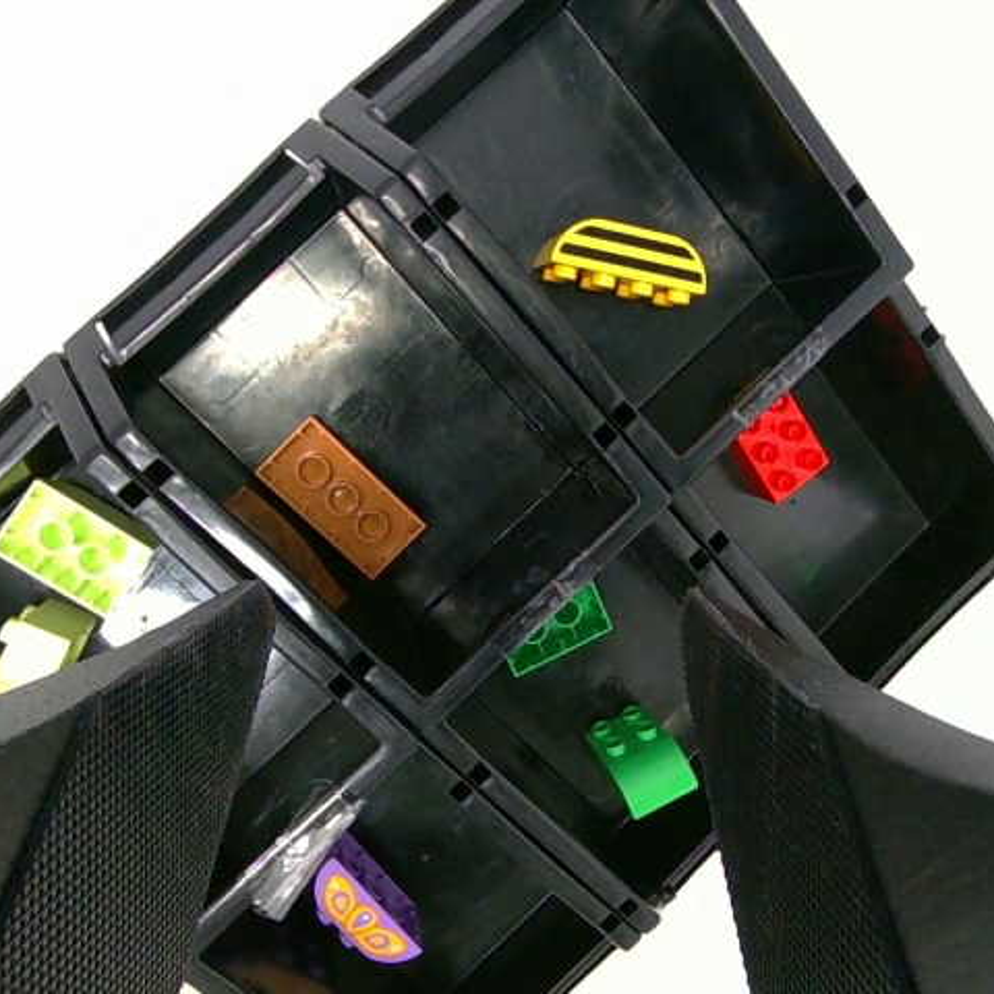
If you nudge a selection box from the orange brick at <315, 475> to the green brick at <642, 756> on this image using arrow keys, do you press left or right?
Right
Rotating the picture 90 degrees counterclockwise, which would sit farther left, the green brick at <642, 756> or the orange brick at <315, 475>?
The orange brick
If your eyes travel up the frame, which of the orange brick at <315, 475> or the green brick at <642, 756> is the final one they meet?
The orange brick
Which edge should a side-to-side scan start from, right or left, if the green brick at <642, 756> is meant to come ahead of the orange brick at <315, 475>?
Right
